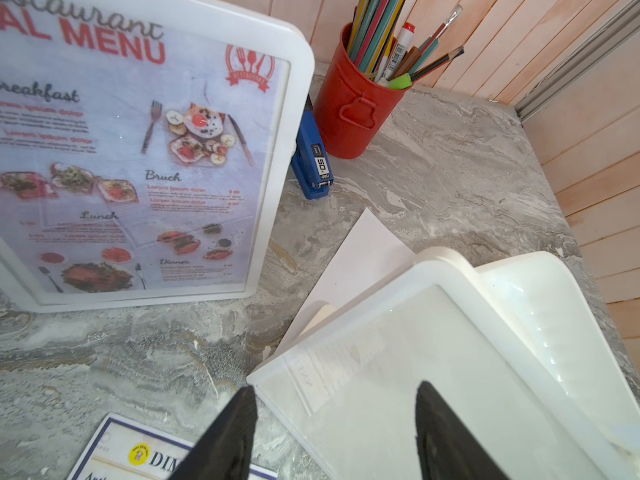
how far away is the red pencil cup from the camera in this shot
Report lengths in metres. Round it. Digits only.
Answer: 0.30
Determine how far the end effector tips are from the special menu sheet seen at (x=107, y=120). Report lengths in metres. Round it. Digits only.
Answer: 0.14
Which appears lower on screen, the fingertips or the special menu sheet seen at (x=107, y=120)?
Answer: The fingertips.
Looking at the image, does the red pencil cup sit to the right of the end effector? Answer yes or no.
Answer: Yes.
